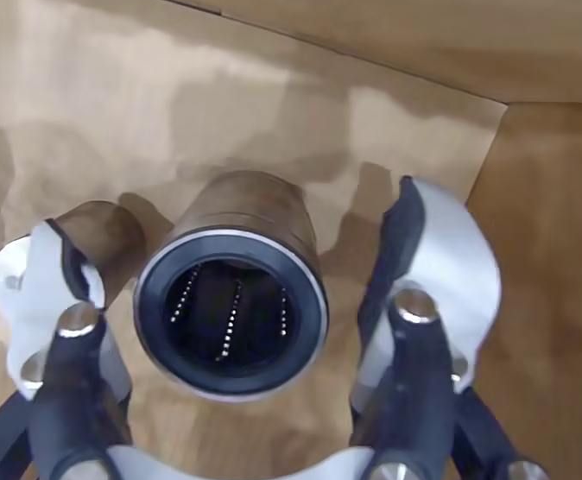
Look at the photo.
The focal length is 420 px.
Q1. Estimate, in the real 3D scene, the distance from the slimmer brown cylinder at <104, 236> to the point at <477, 121>. In centimeters, please.
A1. 14.5 cm

Q2. Which is farther away in this picture, the point at <113, 433> or the point at <47, 180>?
A2. the point at <47, 180>

Q3. Give an estimate of the distance between the point at <344, 247> and the point at <280, 31>. In centimeters, please.
A3. 8.8 cm

Q4. Distance from camera to the point at <401, 255>: does it exceed 20 cm?
A4. no

